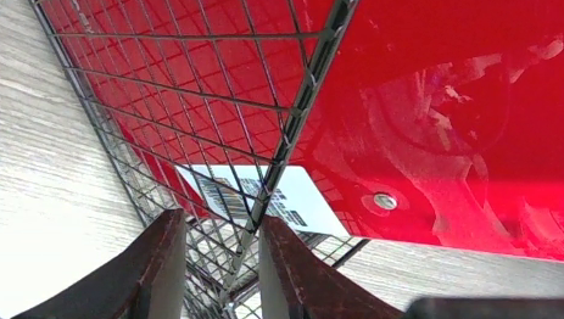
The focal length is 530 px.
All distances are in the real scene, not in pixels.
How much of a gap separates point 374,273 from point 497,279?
159mm

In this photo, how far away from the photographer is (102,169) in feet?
0.792

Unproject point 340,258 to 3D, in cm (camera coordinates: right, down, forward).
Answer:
(3.7, 6.4, 34.5)

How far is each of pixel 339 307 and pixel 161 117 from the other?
0.121 metres

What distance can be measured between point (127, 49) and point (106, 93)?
0.039 metres

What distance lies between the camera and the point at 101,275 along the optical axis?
9.1 cm

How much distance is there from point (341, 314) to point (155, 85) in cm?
10.8

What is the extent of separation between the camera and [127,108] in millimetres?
200

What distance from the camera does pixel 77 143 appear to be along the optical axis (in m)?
0.231

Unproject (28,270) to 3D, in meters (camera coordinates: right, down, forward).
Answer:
(-0.115, 0.051, 0.228)

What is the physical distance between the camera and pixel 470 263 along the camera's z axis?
443 mm

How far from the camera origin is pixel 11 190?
0.217 meters

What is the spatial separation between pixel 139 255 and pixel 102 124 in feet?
0.457

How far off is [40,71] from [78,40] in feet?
0.103

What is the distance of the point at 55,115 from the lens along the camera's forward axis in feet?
0.732

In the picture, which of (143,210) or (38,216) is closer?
(38,216)

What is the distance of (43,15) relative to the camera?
20.8 centimetres

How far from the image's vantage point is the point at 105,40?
0.597ft

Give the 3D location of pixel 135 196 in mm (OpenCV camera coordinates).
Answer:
(-71, 18, 248)
